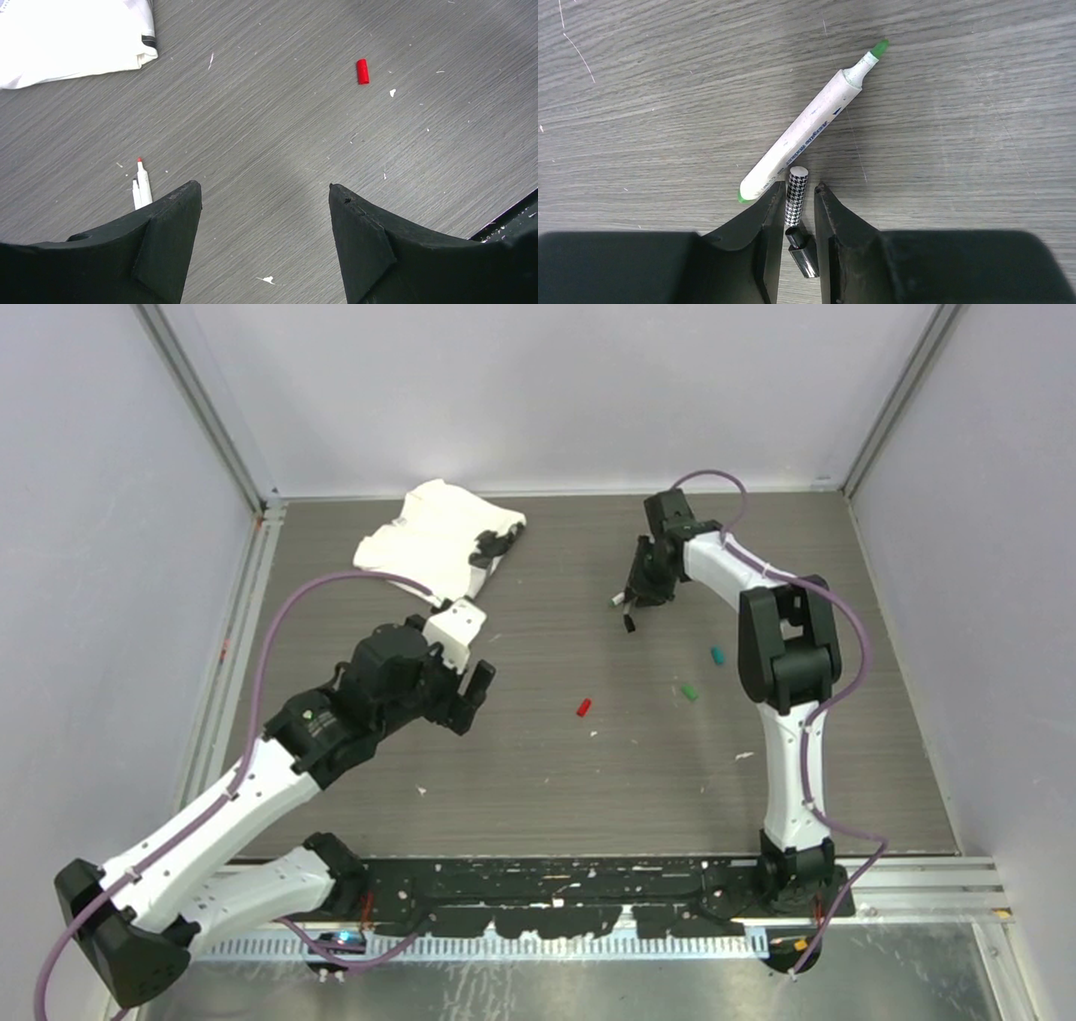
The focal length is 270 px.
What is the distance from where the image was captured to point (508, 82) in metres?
0.332

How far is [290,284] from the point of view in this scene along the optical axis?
0.330 metres

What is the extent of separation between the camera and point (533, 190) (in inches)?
12.49

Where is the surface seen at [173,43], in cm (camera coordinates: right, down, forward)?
(-13.1, -15.4, 37.8)

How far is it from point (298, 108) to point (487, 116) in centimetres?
23.0

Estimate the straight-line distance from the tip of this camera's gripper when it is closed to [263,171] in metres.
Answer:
0.198

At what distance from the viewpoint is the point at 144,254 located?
8.0 cm

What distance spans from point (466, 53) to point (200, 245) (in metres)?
0.413

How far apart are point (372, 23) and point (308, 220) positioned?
0.268m

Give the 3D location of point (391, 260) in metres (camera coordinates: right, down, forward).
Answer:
(0.033, 0.029, 0.073)

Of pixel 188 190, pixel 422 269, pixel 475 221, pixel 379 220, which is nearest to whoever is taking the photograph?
pixel 422 269

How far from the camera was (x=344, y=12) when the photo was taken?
1.183 feet

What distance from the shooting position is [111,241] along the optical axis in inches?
2.60

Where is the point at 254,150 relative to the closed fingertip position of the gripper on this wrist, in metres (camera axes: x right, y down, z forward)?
(-0.016, -0.021, 0.202)

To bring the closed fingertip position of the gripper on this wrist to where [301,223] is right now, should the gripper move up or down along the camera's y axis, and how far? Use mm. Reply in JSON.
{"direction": "down", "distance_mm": 68}

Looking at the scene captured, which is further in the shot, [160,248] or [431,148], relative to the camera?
[431,148]

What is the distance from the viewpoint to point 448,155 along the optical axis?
33.0 centimetres

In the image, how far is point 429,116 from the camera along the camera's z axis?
1.104 feet

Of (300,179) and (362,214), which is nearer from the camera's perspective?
(362,214)

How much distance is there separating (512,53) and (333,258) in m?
0.336

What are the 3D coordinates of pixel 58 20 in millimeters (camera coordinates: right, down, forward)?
(-290, -182, 372)

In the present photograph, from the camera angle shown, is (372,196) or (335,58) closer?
(372,196)

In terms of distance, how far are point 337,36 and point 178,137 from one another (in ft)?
0.814

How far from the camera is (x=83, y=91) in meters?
0.383

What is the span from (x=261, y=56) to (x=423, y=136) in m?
0.230

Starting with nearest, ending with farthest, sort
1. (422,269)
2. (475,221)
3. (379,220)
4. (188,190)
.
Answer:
(422,269), (379,220), (188,190), (475,221)

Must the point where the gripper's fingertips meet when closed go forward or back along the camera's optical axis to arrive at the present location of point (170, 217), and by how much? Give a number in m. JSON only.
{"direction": "back", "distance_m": 0.048}
